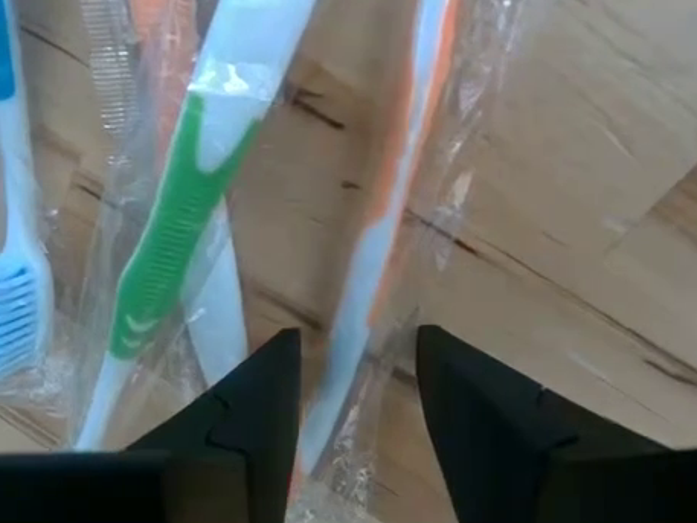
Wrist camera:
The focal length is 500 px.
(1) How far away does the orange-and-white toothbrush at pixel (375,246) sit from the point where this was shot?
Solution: It's roughly 9.0 centimeters from the lens.
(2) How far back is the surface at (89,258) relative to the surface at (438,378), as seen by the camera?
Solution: Around 2.3 centimeters deeper.
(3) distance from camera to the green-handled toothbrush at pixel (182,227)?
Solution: 9.8 centimeters, roughly.
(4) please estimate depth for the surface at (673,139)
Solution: I'd estimate 7.7 centimeters.
